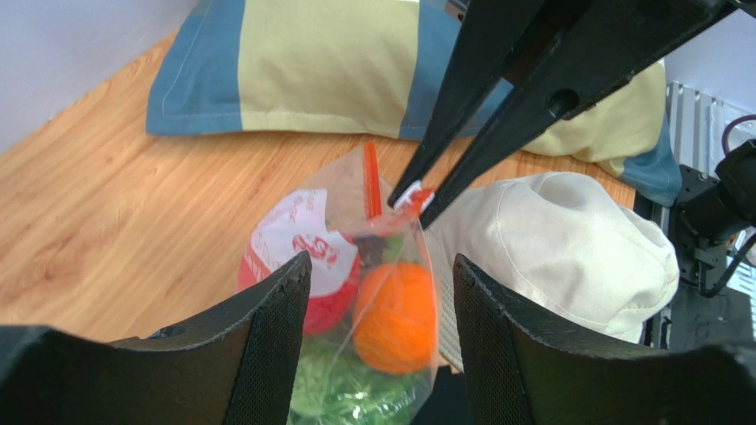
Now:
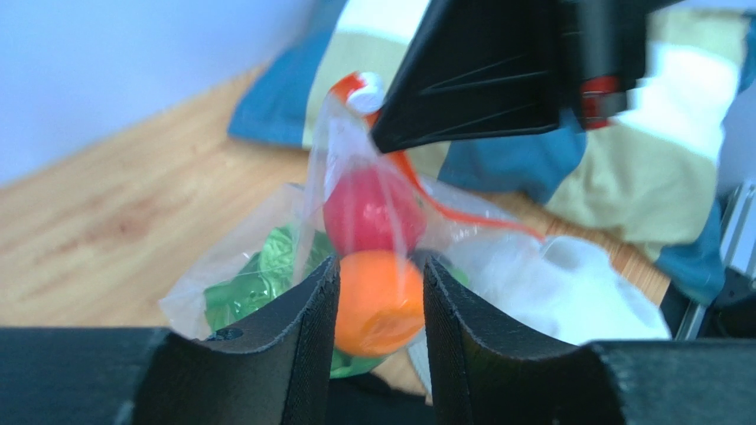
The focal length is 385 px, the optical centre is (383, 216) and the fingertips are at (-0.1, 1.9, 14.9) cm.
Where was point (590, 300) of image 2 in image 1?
[606, 234]
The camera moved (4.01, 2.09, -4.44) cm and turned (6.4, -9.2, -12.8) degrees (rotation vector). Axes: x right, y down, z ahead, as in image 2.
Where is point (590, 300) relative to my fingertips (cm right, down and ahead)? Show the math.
Same point in image 1: (606, 234)
Lens distortion: small
With the camera's turn undone = (606, 234) rotated by (-6.4, 9.2, 12.8) degrees = (687, 346)
Disparity in x = 687 - 590 = 97 px
Pixels from centre = 687 - 383 = 304 px
Depth = (focal length · move right - pixels from centre · move ahead) / disparity = (385 · 4.01 - 304 · (-4.44)) / 97 = (1543.85 - (-1349.76)) / 97 = 2893.61 / 97 = 29.8 cm
Right of the camera ≈ 16.2 cm
Down from the camera ≈ 6.6 cm
From the fingertips = (right, down, depth) - fingertips = (16.2, 6.6, 29.8) - (-0.1, 1.9, 14.9) = (16.3, 4.7, 14.9) cm
Would the fingertips close on that exact spot? no
